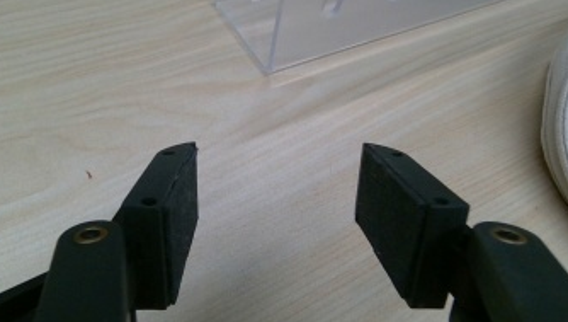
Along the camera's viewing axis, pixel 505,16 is 9.9 inches out.
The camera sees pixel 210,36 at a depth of 7.7 inches.
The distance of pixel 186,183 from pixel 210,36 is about 5.0 inches.
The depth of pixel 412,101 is 7.6 inches.
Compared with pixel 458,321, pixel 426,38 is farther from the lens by 5.9 inches.
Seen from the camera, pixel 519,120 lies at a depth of 7.9 inches.
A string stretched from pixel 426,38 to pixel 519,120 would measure 2.7 inches.
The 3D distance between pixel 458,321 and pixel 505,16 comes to 9.5 inches.
